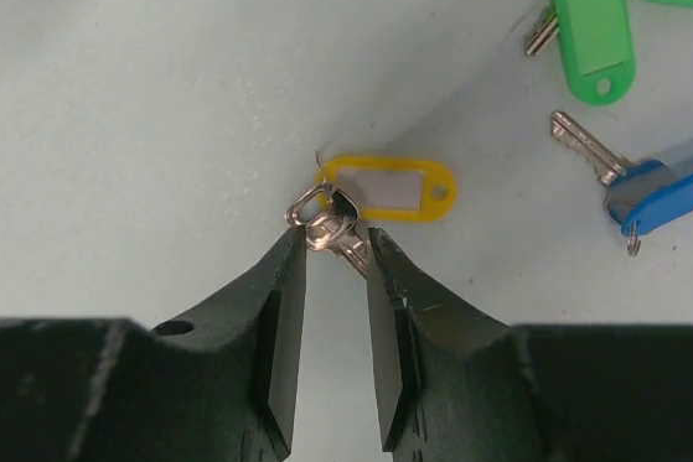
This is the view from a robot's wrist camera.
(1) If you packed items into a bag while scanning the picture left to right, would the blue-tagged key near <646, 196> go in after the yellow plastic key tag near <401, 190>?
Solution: yes
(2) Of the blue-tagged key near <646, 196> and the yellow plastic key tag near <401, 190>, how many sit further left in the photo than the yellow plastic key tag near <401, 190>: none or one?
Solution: none
